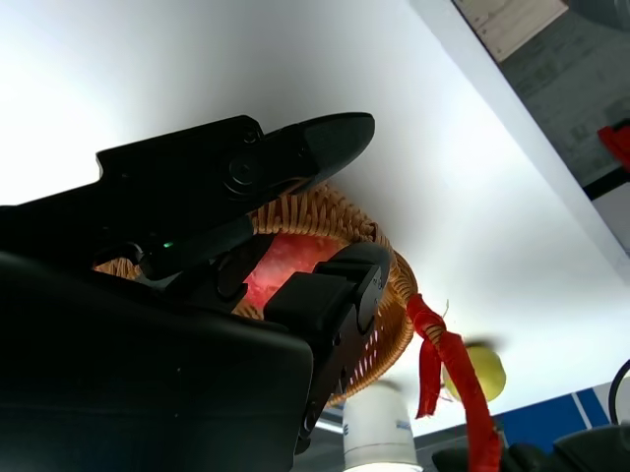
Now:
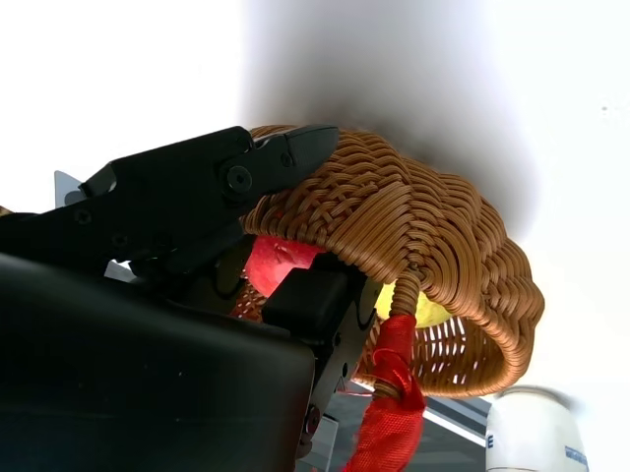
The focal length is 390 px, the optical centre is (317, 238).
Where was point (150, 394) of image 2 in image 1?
on the gripper
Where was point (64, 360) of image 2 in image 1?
on the gripper
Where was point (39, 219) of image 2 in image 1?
on the gripper
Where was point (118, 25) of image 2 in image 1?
[0, 126]
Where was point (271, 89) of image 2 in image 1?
hidden
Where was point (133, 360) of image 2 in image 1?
on the gripper
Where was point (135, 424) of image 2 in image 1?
on the gripper
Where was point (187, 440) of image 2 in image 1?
on the gripper
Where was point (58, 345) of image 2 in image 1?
on the gripper
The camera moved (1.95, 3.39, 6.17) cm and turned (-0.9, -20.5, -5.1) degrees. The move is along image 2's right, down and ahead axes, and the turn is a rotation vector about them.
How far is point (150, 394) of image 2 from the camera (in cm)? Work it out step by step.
In image 1: it moves with the camera, so can't triangulate
Estimated depth ≈ 6.9 cm
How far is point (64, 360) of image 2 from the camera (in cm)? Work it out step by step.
In image 1: it moves with the camera, so can't triangulate
Estimated depth ≈ 6.4 cm
